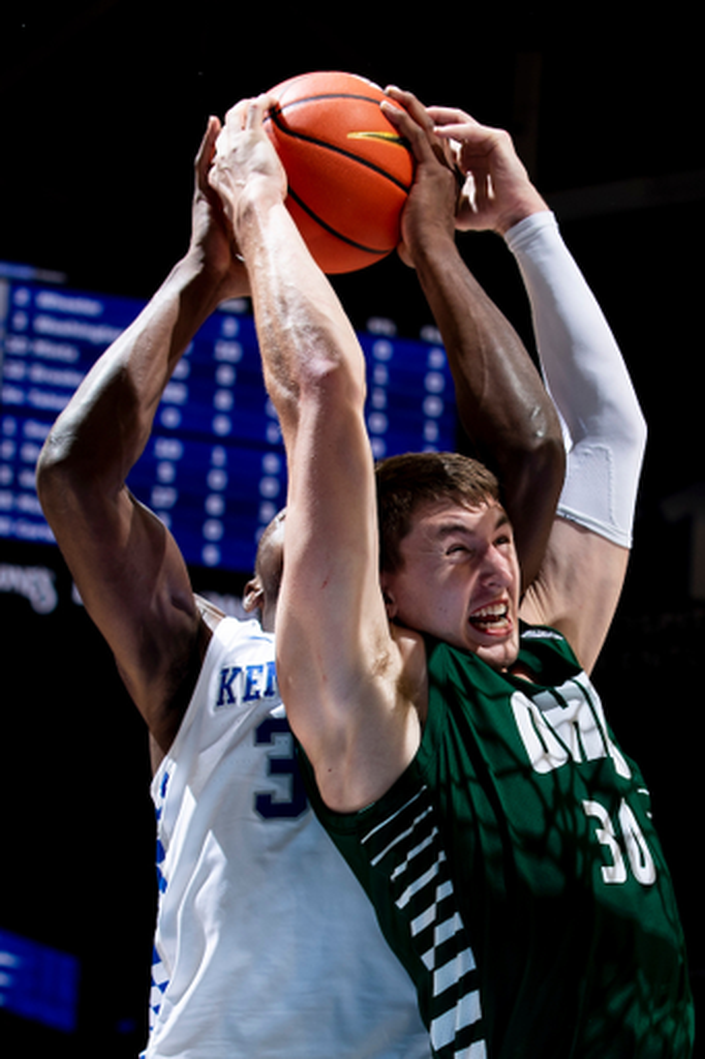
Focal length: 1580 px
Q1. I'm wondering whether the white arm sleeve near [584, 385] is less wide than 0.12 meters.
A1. yep

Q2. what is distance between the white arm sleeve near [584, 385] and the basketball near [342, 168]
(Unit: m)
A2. 0.38

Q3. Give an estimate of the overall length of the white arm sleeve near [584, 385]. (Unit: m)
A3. 0.41

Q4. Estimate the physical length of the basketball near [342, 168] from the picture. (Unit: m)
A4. 0.23

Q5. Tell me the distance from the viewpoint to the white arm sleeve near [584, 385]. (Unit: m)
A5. 1.89

